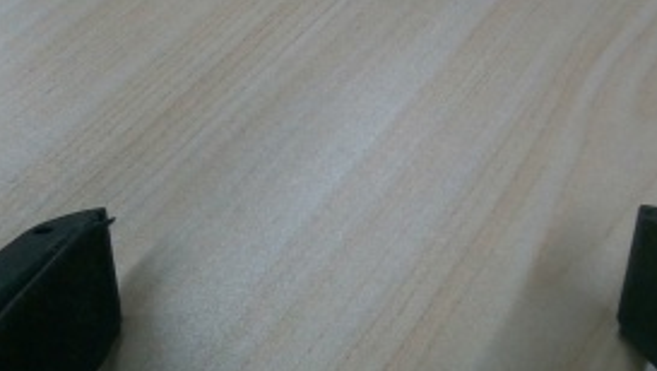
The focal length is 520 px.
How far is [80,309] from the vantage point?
7.1 cm

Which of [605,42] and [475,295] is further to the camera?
[605,42]

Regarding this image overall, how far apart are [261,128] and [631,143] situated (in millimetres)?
84

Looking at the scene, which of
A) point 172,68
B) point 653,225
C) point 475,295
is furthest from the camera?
point 172,68

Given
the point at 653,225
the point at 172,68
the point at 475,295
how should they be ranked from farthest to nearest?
the point at 172,68 > the point at 475,295 > the point at 653,225

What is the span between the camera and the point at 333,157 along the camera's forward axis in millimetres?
115

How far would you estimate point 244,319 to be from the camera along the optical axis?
0.098 metres

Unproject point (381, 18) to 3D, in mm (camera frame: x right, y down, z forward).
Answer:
(14, -43, 135)

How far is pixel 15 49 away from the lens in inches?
5.06

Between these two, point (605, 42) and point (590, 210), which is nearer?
point (590, 210)

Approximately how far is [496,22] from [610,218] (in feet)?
0.189

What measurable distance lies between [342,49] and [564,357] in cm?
8.4

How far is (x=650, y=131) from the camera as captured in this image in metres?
0.120

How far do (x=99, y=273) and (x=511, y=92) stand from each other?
0.097 metres

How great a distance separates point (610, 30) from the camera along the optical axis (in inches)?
5.30

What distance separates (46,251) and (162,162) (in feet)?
0.165

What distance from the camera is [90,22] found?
0.436ft

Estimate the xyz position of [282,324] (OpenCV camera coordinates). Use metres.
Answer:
(-0.009, 0.026, 0.098)

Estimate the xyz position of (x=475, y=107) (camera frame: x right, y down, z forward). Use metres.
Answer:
(0.034, -0.018, 0.122)

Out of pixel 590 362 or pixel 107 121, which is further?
pixel 107 121

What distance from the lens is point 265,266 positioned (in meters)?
0.103

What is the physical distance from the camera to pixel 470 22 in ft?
0.443
